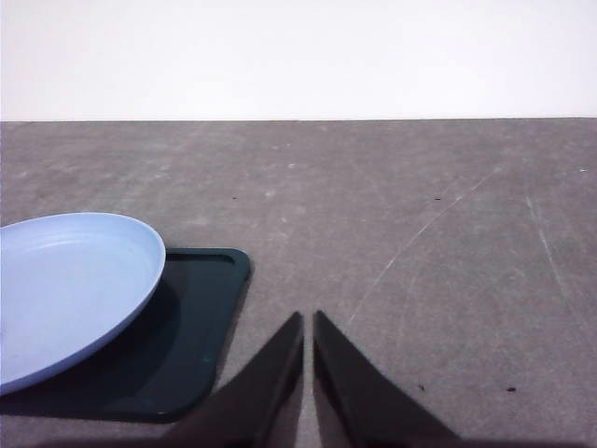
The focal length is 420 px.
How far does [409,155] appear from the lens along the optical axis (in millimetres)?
578

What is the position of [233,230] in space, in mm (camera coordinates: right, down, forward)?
(-73, 7, 421)

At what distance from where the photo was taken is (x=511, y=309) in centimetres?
31.4

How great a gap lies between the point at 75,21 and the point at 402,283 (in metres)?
0.67

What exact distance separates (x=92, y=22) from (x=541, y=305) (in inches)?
29.04

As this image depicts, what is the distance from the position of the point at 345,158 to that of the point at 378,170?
58 mm

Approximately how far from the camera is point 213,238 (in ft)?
1.34

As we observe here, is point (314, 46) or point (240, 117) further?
point (240, 117)

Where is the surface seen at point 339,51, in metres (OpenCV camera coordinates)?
(0.052, -0.272, 0.674)

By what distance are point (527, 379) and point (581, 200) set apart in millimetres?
279

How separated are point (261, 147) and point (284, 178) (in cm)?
12.0

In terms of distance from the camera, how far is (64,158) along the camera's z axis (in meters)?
0.60

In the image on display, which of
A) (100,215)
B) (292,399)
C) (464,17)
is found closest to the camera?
(292,399)

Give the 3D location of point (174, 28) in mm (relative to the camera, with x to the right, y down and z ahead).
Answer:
(-209, -309, 674)

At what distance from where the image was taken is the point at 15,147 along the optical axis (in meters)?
0.64

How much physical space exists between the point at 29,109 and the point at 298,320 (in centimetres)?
84.1

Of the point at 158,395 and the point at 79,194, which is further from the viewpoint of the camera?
the point at 79,194

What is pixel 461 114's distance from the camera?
27.90 inches

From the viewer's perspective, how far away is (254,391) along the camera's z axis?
0.08 meters

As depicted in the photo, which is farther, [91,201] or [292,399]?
[91,201]

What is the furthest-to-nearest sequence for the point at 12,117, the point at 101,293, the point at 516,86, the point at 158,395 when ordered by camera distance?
the point at 12,117, the point at 516,86, the point at 101,293, the point at 158,395

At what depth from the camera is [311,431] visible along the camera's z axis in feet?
0.77

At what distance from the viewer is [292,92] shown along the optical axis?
0.71 m
